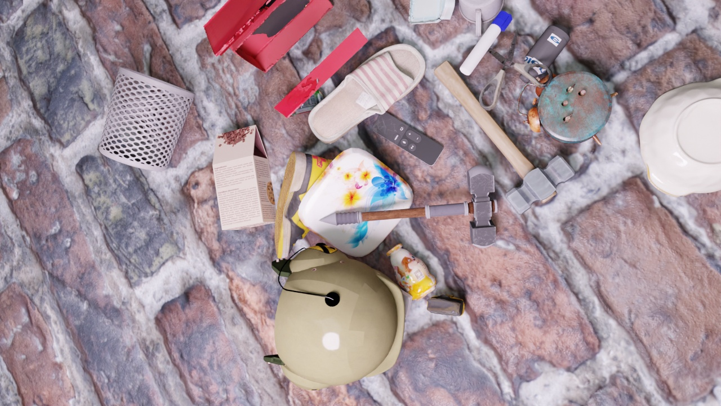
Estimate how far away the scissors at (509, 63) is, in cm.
92.6
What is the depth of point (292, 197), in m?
0.992
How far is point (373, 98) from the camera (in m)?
0.989
